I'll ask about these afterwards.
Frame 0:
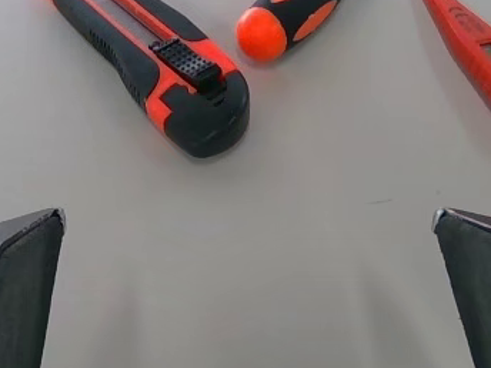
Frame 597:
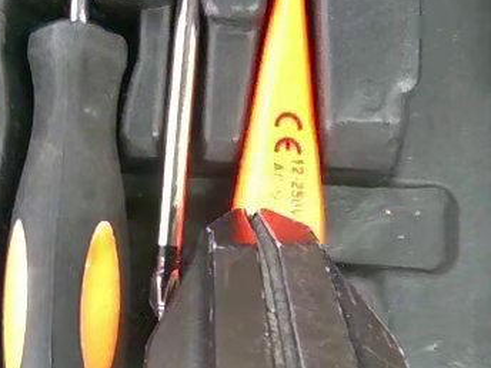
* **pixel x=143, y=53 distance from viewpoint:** 4.3 inches.
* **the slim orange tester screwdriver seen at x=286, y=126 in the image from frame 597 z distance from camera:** 4.2 inches.
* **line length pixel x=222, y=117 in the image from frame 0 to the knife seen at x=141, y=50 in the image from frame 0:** 1.8 inches.
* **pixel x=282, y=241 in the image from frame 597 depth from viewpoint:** 3.3 inches.
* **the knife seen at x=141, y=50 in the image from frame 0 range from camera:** 8.2 inches.
